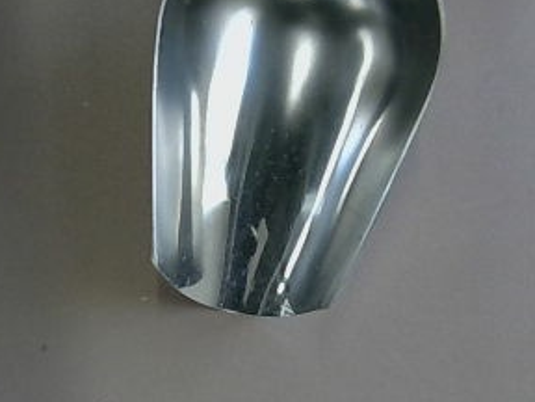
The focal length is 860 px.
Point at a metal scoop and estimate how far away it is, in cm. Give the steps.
Pixel: (300, 23)
Edges: (154, 75), (431, 82)
Size in the image = √((431 - 154)² + (82 - 75)²) = 277 px
Real size ≈ 9.5 cm
Depth = focal length · real size / size in the image = 860 · 9.5 / 277 = 29.5 cm
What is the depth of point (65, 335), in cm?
33.0
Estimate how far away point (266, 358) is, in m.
0.332
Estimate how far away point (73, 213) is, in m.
0.328
